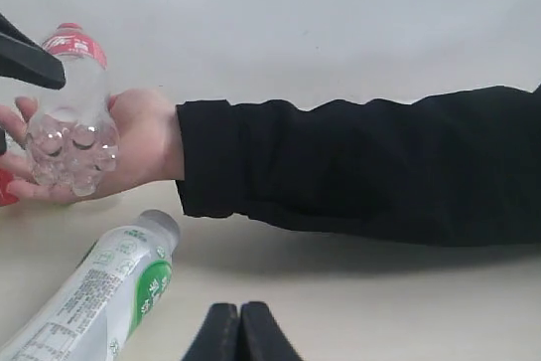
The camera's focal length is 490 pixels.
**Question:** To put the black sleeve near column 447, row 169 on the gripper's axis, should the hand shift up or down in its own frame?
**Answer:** Down

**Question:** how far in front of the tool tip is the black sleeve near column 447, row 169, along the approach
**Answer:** 212 mm

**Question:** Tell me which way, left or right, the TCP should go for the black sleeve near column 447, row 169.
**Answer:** Right

